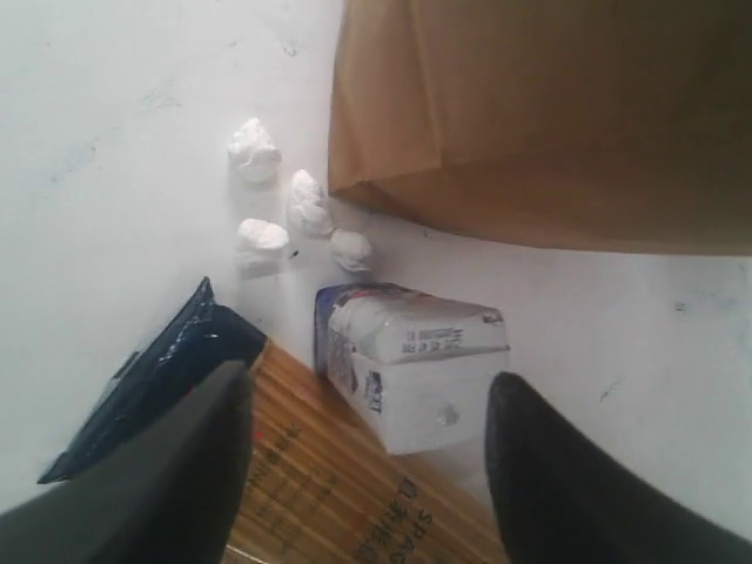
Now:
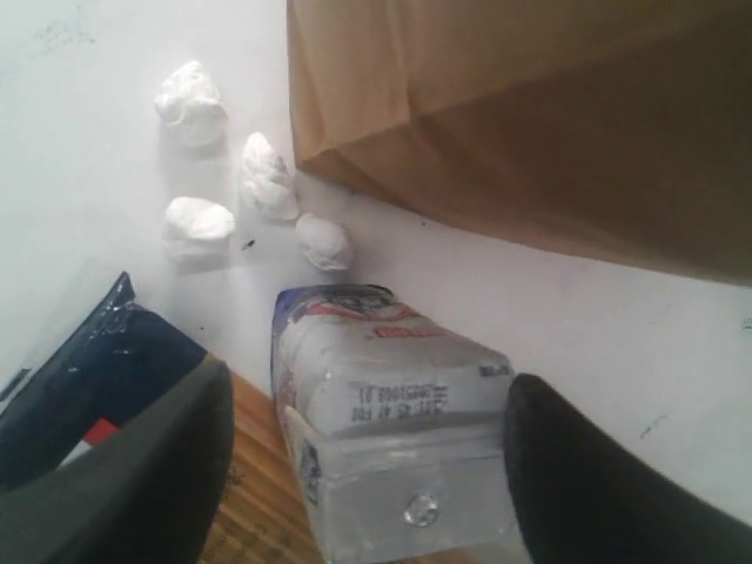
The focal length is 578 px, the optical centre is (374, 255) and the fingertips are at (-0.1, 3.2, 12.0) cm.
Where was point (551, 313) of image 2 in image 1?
[526, 299]
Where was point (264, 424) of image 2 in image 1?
[312, 391]
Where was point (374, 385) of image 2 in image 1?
[415, 330]
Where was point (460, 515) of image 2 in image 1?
[471, 418]
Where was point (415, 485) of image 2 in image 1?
[444, 395]
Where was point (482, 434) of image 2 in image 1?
[487, 360]
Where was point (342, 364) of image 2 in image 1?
[394, 317]
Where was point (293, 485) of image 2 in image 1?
[336, 436]
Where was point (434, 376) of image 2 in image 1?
[453, 323]
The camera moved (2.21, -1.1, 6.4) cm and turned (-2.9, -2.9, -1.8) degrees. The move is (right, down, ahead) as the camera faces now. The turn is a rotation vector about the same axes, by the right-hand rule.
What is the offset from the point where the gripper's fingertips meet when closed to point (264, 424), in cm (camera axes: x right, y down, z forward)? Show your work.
Same point in image 1: (312, 391)
Lens distortion: small
With the camera's turn undone = (312, 391) rotated by (2.9, 2.9, 1.8) degrees = (338, 358)
Disparity in x = 338 − 264 = 74 px
Pixels from centre = 338 − 374 = -36 px
Depth = (focal length × move right − pixels from centre × move ahead) ÷ disparity = (578 × 2.21 − (-36) × 6.4) ÷ 74 = (1277.38 − (-230.4)) ÷ 74 = 1507.78 ÷ 74 = 20.4 cm
Right of the camera = (x − centre x) × depth ÷ focal length = (264 − 374) × 20.4 ÷ 578 = -3.9 cm
Down from the camera = (y − centre y) × depth ÷ focal length = (424 − 255) × 20.4 ÷ 578 = 6.0 cm
Offset = (right, down, depth) − fingertips = (-3.9, 6.0, 20.4) − (-0.1, 3.2, 12.0) = (-3.8, 2.8, 8.4) cm
Between the fingers? no
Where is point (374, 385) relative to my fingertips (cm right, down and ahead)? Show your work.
Same point in image 1: (415, 330)
Lens distortion: small
With the camera's turn undone = (415, 330) rotated by (2.9, 2.9, 1.8) degrees = (442, 302)
Disparity in y = 302 − 385 = -83 px
Pixels from centre = 302 − 255 = 47 px
Depth = (focal length × move down − pixels from centre × move ahead) ÷ disparity = (578 × (-1.1) − 47 × 6.4) ÷ (-83) = (-635.8 − 300.8) ÷ (-83) = -936.6 ÷ (-83) = 11.3 cm
Right of the camera = (x − centre x) × depth ÷ focal length = (374 − 374) × 11.3 ÷ 578 = 0.0 cm
Down from the camera = (y − centre y) × depth ÷ focal length = (385 − 255) × 11.3 ÷ 578 = 2.5 cm
Offset = (right, down, depth) − fingertips = (0.0, 2.5, 11.3) − (-0.1, 3.2, 12.0) = (0.1, -0.7, -0.7) cm
Between the fingers? yes
